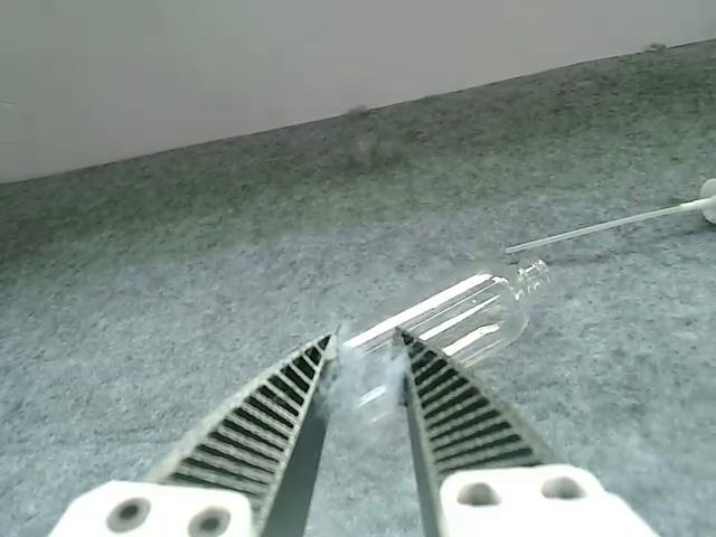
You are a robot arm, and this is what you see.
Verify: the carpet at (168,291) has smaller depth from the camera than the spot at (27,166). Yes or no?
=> yes
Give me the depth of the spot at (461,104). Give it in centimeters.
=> about 42.1 centimeters
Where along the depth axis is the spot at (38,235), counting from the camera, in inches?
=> about 16.5 inches
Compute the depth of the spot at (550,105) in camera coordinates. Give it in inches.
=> about 15.3 inches
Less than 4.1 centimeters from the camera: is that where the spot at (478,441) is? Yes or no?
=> no
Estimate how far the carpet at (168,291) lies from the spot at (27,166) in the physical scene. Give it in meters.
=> about 0.283 meters
